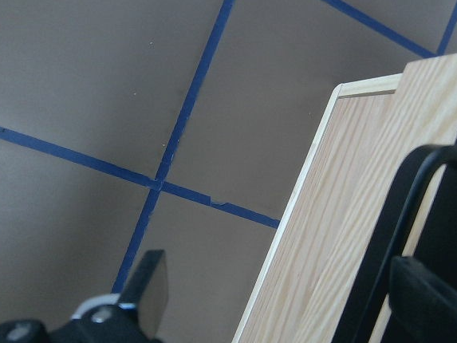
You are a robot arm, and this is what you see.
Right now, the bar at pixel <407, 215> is 5.6cm from the gripper tips.
